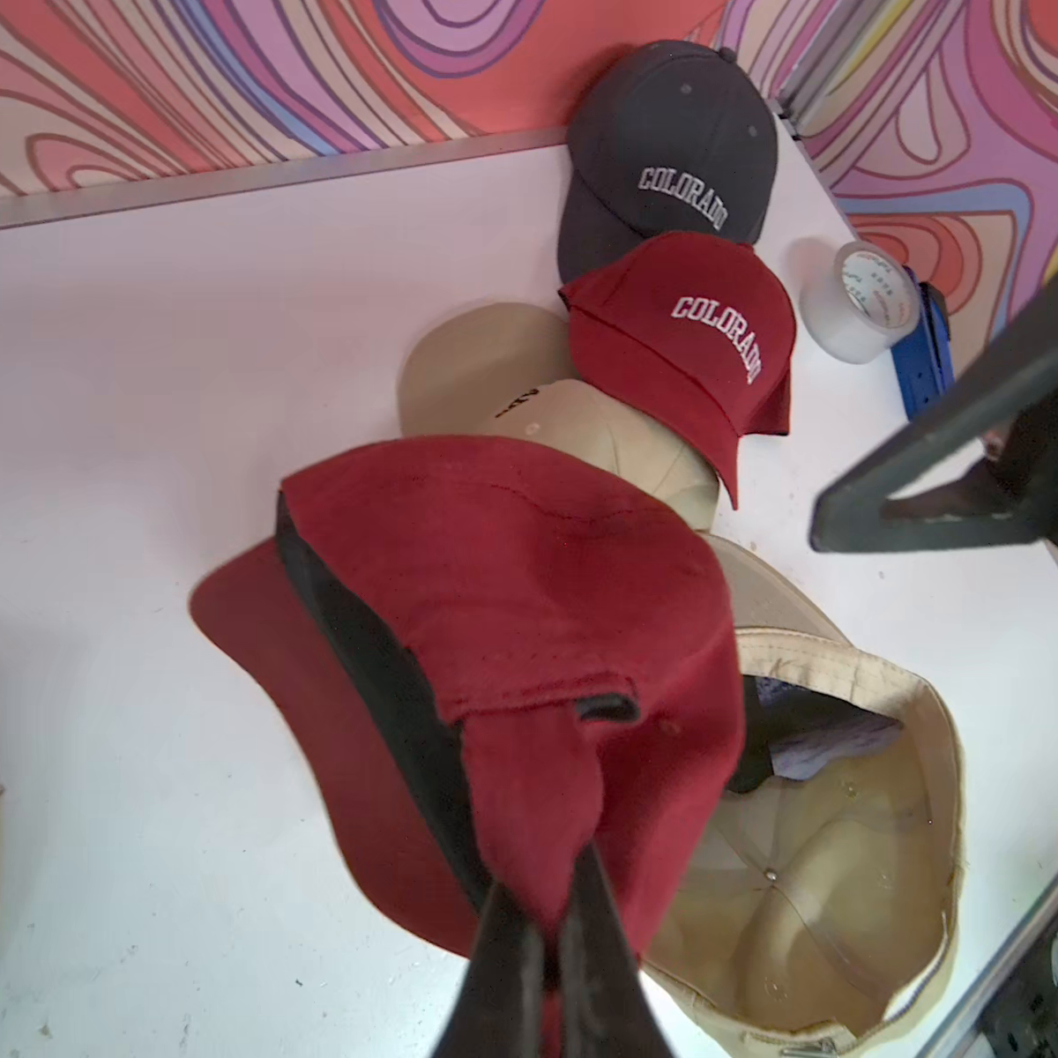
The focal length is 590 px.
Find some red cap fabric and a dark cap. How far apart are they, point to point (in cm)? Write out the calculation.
Red cap fabric: pixel (682, 321), depth ≈ 40.7 cm
Dark cap: pixel (671, 134), depth ≈ 46.6 cm
Difference across the image ≈ 15.7 cm
Depth difference = 46.6 - 40.7 = 5.9 cm
Straight-line distance = √(difference across the image² + depth difference²) = √(15.7² + 5.9²) = 16.8 cm
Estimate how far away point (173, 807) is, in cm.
30.9
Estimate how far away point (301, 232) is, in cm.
43.9
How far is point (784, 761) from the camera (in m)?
0.38
